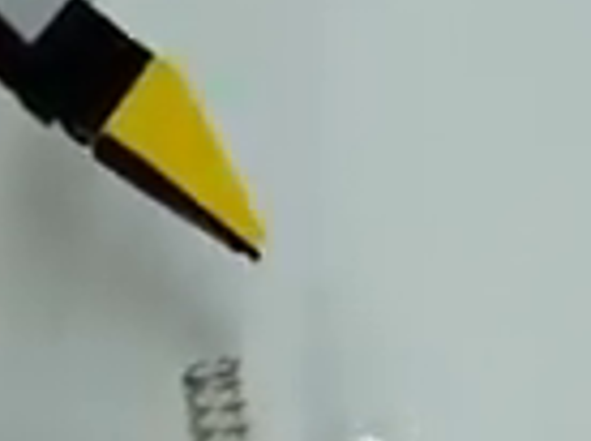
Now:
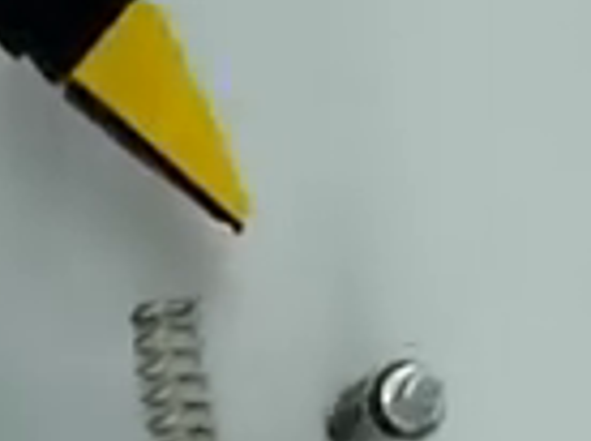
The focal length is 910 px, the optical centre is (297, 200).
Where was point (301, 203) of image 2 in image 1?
[298, 275]
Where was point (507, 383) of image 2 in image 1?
[484, 437]
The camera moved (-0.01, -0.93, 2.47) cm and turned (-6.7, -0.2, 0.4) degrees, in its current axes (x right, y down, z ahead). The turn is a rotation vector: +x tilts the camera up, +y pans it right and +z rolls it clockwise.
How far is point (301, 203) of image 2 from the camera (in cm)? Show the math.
Same point in image 1: (298, 275)
Lens distortion: small
With the camera's turn undone = (298, 275) rotated by (6.7, 0.2, -0.4) degrees = (301, 168)
Shift in y = 168 − 203 = -35 px
Pixels from centre = 168 − 200 = -32 px
Depth = (focal length × move down − pixels from centre × move ahead) ÷ shift = (910 × (-0.93) − (-32) × 2.47) ÷ (-35) = (-846.3 − (-79.04)) ÷ (-35) = -767.26 ÷ (-35) = 21.9 cm
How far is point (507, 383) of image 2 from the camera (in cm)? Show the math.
Same point in image 1: (484, 437)
Lens distortion: too large to triangulate
Depth by eye ≈ 21.5 cm
